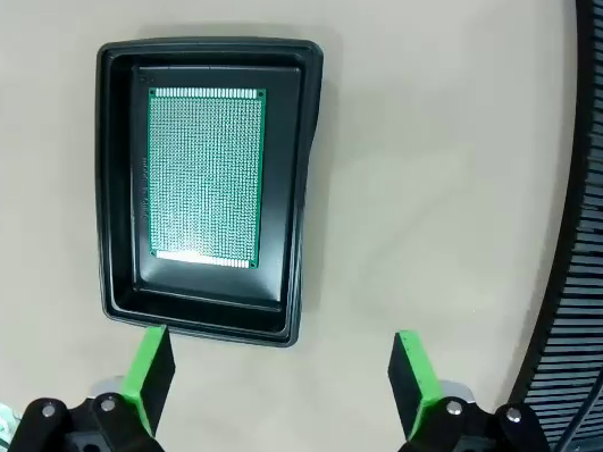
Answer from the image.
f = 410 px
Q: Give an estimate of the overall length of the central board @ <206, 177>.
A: 0.120 m
